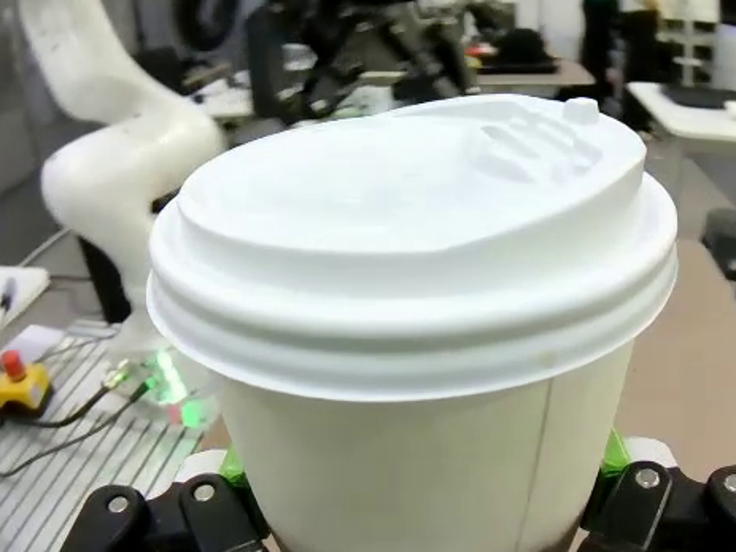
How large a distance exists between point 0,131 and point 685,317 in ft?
13.469

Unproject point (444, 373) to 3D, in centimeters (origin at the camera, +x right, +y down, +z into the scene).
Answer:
(0.8, 1.1, 6.4)

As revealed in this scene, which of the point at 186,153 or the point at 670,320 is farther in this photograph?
the point at 186,153

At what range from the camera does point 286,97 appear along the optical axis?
11.12 inches

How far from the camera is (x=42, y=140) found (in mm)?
3711

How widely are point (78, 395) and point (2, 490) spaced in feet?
0.695

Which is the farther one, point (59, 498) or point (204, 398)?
point (204, 398)

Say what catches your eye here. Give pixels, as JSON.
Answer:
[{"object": "cup", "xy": [423, 393]}]

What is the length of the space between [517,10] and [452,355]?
6243mm

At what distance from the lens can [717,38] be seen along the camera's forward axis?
355.8 cm

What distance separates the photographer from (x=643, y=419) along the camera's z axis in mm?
506

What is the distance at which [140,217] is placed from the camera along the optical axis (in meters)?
0.682

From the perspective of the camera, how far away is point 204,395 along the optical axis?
809 mm

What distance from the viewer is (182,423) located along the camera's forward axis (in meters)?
0.774

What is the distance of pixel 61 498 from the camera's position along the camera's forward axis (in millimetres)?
681

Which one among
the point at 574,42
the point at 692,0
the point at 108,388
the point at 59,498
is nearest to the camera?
the point at 59,498

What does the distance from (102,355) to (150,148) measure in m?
0.438

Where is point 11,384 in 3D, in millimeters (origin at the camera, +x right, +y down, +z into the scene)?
(-573, 178, 798)
